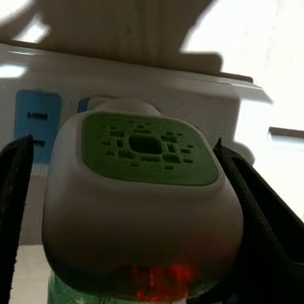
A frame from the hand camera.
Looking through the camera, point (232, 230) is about 3.4 inches away.
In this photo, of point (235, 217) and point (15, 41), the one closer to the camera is point (235, 217).
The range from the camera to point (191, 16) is 6.0 inches.
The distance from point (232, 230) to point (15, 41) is 4.6 inches.
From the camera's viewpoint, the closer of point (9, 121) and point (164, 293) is point (164, 293).
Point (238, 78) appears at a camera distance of 6.9 inches.
